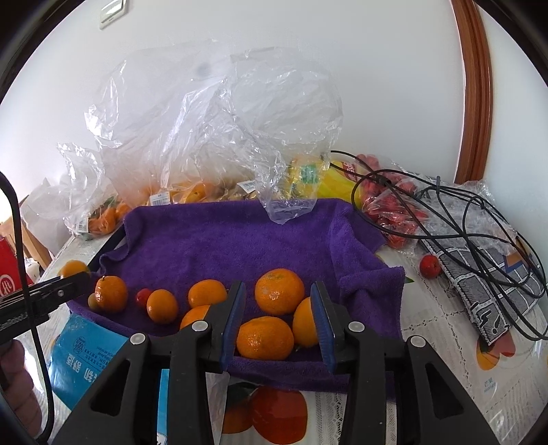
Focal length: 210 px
Along the camera's viewing axis, point column 236, row 385 is 13.0 centimetres out.
Point column 236, row 385 lies at a distance from point column 230, row 316 of about 9.6 centimetres.
Point column 254, row 316 is at a depth of 17.7 centimetres.
The Euclidean distance from point column 160, row 294 to point column 288, row 99 measures 20.8 centimetres.
